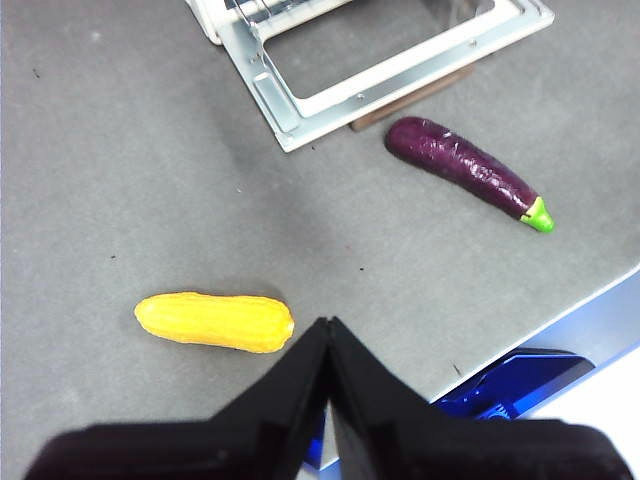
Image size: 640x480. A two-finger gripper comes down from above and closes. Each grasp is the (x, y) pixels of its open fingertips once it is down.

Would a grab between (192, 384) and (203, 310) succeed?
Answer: No

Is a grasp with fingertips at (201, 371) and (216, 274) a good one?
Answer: Yes

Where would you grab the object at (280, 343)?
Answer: [[210, 359], [222, 287]]

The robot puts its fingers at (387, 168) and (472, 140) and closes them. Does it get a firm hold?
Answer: Yes

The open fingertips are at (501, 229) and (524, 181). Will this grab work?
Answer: No

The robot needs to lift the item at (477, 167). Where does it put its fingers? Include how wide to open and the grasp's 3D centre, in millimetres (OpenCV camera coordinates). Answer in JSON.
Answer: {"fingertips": [[444, 194], [482, 147]], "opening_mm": 62, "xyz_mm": [129, -66, 430]}

